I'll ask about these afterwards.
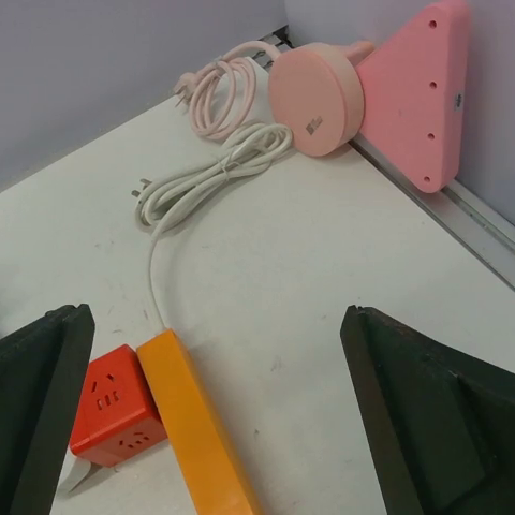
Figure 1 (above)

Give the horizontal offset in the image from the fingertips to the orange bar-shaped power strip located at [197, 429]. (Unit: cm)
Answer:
left: 1.5 cm
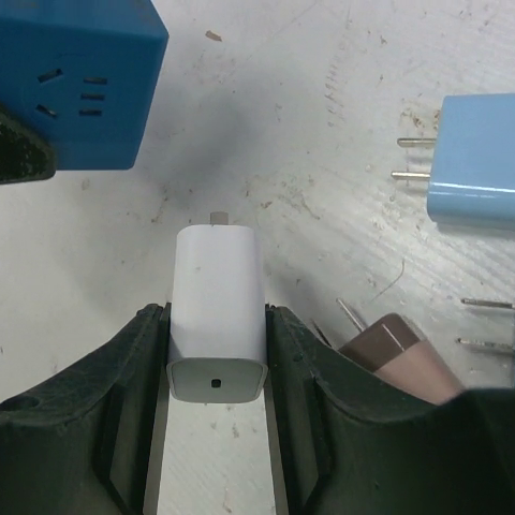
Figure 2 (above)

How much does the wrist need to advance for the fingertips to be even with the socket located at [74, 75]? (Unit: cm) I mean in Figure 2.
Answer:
5.5 cm
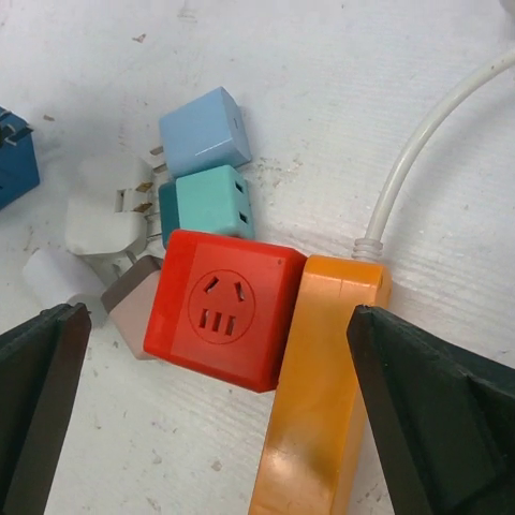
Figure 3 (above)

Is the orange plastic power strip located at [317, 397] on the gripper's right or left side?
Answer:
right
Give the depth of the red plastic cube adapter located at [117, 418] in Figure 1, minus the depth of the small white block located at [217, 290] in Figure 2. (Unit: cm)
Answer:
18.5 cm
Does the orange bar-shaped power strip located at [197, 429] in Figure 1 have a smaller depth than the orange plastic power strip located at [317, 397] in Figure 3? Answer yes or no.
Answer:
no
